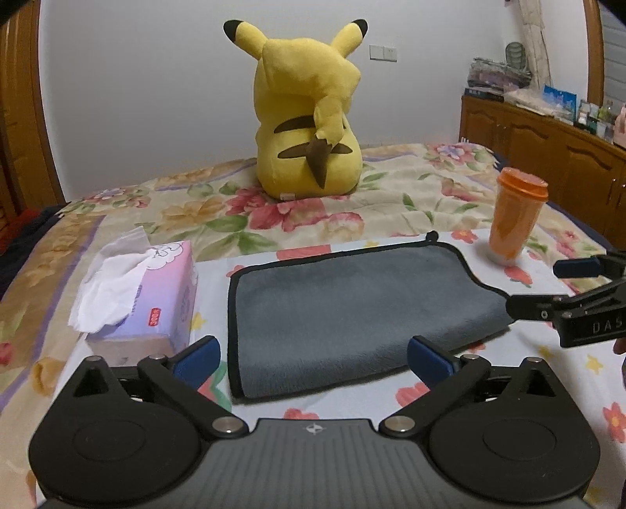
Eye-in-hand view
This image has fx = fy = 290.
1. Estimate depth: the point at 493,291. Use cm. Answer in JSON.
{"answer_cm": 29.3}
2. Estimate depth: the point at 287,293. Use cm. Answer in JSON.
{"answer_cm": 31.7}
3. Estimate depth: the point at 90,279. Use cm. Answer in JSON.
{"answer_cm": 22.8}
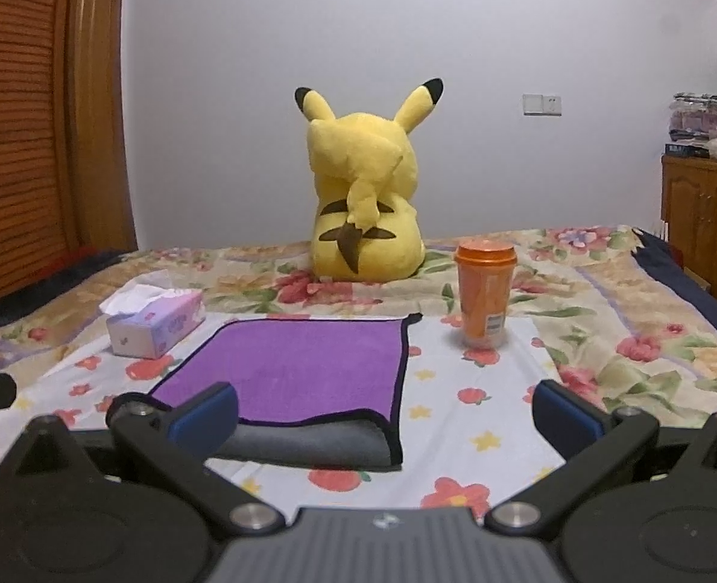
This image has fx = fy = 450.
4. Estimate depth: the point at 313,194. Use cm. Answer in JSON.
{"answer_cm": 193.7}
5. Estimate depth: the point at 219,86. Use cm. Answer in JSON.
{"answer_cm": 183.1}
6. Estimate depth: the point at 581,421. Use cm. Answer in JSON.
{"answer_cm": 9.4}
